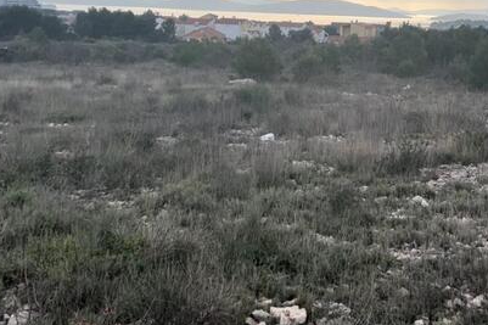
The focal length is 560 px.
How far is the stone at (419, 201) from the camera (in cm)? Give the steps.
Edge pixels: (410, 198), (429, 205)
Real size ~ 23.5 cm
Size in pixels = sqrt((429 - 410)**2 + (205 - 198)**2) = 20 px
Distance = focal length * real size / size in pixels = 560 * 23.5 / 20 = 658.0 cm
